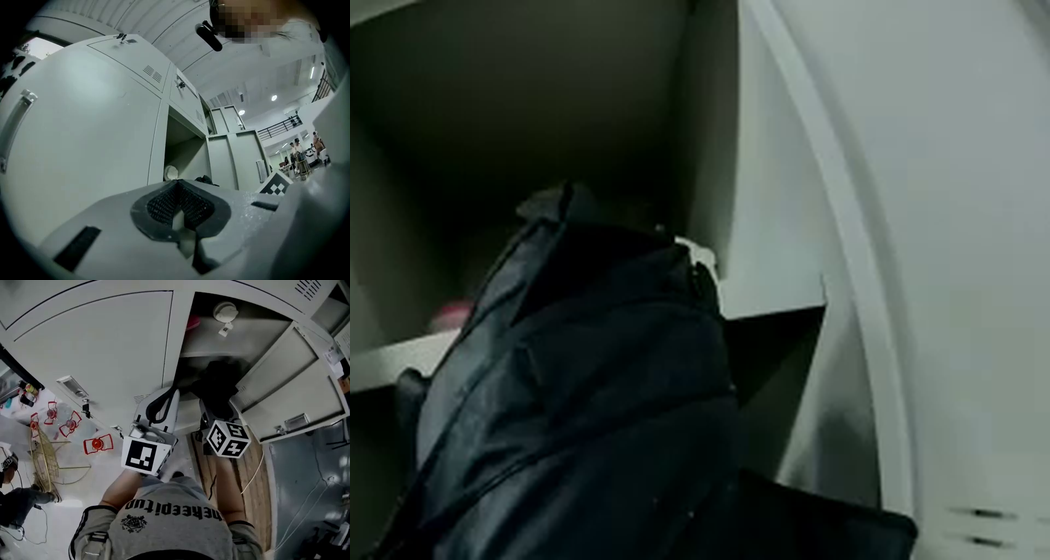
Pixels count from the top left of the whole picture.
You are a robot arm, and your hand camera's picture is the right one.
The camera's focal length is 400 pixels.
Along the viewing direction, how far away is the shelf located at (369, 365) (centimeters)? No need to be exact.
15
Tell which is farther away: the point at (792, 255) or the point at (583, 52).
point at (583, 52)
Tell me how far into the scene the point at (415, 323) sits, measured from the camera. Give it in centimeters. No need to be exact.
31
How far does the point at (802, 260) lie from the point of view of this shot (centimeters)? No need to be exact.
24
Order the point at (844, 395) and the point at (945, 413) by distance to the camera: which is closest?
point at (945, 413)
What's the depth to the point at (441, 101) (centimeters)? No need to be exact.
31
